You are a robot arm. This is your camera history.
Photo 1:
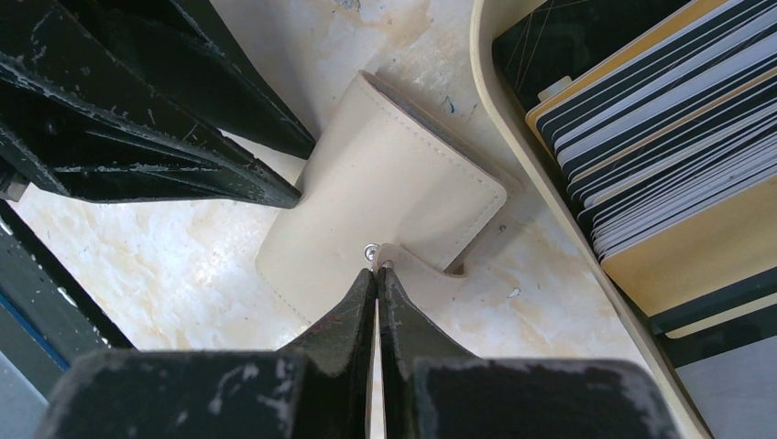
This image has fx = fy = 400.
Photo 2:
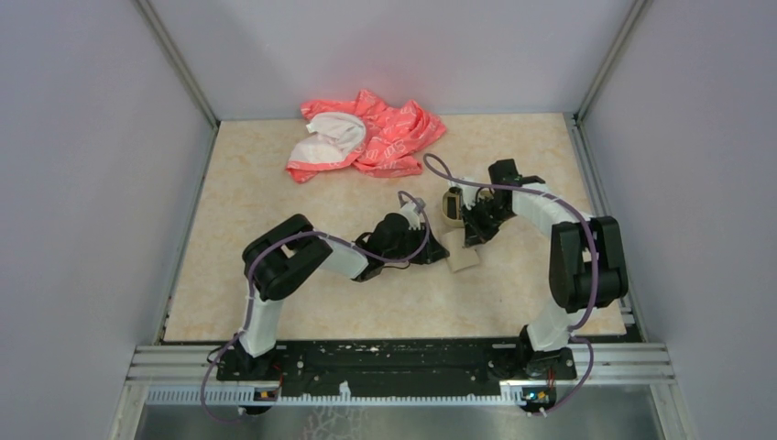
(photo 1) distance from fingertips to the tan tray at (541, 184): 6.8 cm
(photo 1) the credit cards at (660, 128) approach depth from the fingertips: 1.2 cm
